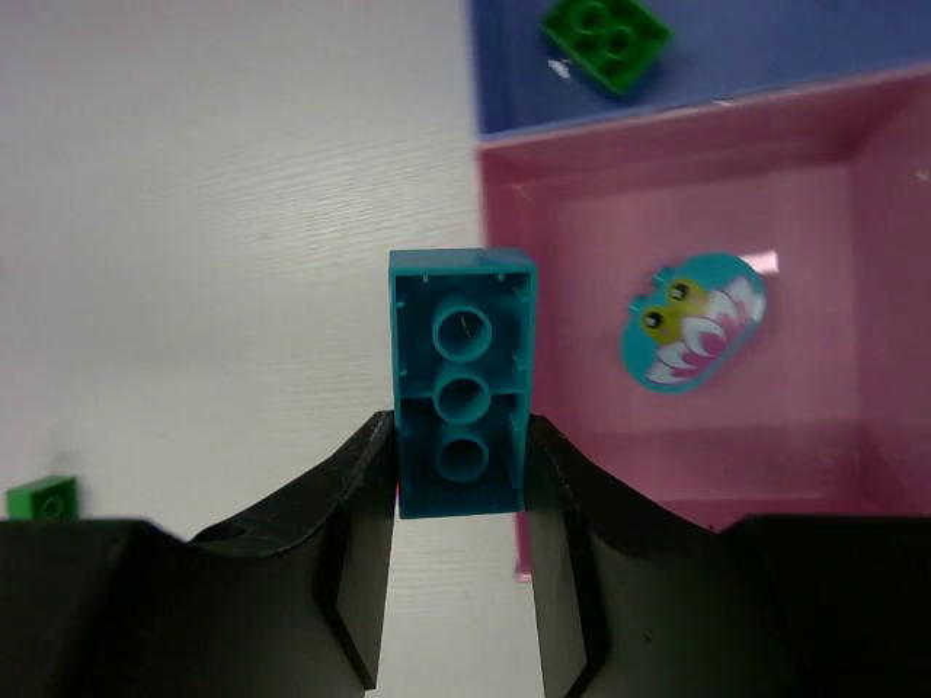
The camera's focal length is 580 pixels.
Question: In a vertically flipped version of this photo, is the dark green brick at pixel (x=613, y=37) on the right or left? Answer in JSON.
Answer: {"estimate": "right"}

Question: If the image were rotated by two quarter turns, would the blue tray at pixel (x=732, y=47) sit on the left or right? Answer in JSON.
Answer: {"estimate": "left"}

